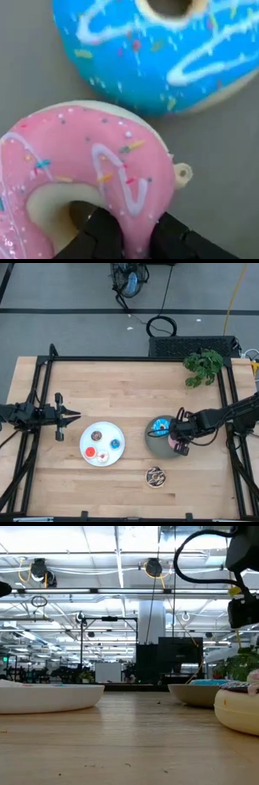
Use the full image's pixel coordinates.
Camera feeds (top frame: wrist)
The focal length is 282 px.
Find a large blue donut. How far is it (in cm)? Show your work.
Location: (175, 48)
Edge pixels: (175, 16), (175, 112)
Apparent size = 112 − 16 = 96 px
True size ≈ 3.2 cm
Distance = focal length × true size / apparent size = 282 × 3.2 / 96 = 9.4 cm
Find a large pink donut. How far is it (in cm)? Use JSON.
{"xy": [76, 178], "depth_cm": 8.6}
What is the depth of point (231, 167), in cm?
10.9
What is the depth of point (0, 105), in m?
0.12
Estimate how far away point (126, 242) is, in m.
0.08
